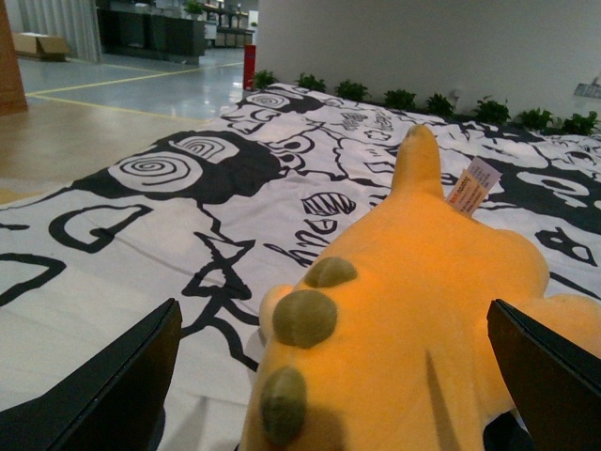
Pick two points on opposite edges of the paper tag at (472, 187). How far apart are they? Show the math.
Real size ≈ 2.1 cm
Edge pixels: (459, 177), (486, 197)
Size in pixels = sqrt((486 - 459)^2 + (197 - 177)^2) = 34 px
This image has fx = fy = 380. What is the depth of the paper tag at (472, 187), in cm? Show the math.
Distance from the camera = focal length * real size / size in pixels = 380 * 2.1 / 34 = 23.5 cm
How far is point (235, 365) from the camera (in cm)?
24.0
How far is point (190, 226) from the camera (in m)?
0.381
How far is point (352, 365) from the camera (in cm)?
11.7
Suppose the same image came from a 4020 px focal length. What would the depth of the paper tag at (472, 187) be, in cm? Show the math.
Distance from the camera = focal length * real size / size in pixels = 4020 * 2.1 / 34 = 248.3 cm
